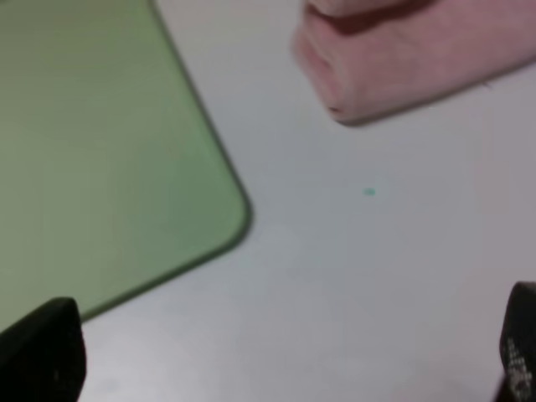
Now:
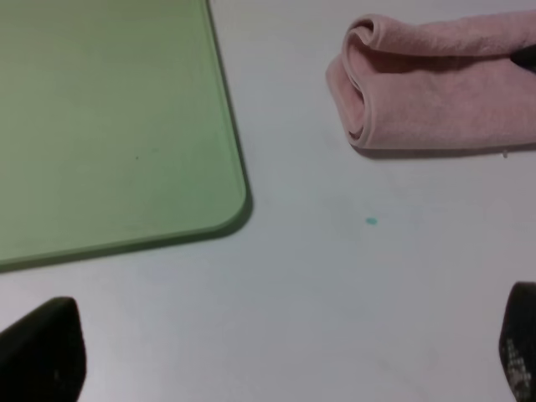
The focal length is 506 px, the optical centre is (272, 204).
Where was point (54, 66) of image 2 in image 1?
[67, 152]
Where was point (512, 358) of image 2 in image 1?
on the gripper
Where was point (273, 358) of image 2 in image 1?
[355, 379]
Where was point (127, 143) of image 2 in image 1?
[161, 211]
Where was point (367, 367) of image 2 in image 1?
[439, 364]
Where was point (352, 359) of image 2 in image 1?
[424, 361]
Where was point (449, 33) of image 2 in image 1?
out of view
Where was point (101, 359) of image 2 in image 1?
on the gripper
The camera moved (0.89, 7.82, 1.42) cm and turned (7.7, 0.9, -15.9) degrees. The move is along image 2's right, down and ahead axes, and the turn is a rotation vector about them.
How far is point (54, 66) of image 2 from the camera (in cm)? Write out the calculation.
In image 1: (67, 152)
Lens distortion: small
Corrected for the turn = (67, 152) rotated by (-7.7, -0.9, 15.9) degrees = (73, 164)
Shift in y = 164 - 66 = 98 px
Pixels from centre = 164 - 204 = -40 px
Depth = (focal length * move down - pixels from centre * move ahead) / shift = (506 * 7.82 - (-40) * 1.42) / 98 = (3956.92 - (-56.8)) / 98 = 4013.72 / 98 = 41.0 cm
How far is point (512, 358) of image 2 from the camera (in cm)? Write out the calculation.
In image 1: it moves with the camera, so can't triangulate
Depth: about 9.2 cm
